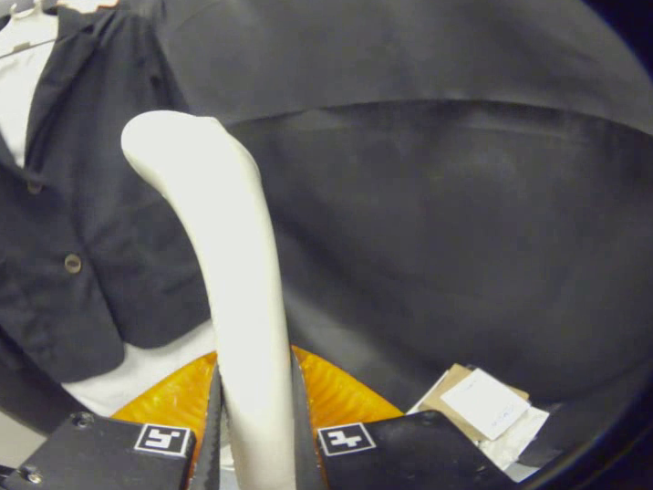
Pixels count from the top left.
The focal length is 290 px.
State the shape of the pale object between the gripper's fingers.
Long and curved, with a rounded end
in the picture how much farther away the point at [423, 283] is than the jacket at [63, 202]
318 mm
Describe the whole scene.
A gripper with orange parts and black-and-white markers holds a long, pale, curved object. A dark buttoned jacket over something white is on the left, and a large dark surface fills much of the background. A few paper-like items in white and brown lie at the lower right.
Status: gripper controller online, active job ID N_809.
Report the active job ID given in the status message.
The active job ID is N_809.
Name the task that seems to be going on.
Possibly handling or hanging clothes
